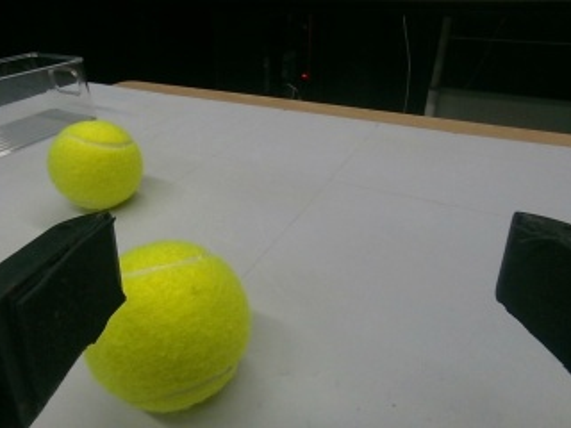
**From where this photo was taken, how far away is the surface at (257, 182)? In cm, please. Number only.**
32.5

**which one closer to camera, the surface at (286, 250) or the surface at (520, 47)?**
surface at (286, 250)

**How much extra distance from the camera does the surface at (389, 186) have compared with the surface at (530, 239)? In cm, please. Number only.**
23.7

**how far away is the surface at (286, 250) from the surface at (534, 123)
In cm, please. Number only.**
151.7

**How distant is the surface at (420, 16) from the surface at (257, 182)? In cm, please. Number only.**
143.7

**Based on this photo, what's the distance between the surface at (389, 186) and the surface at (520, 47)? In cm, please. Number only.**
139.2

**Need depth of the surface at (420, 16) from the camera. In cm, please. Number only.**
145.7

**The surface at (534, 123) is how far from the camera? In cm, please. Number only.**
141.9

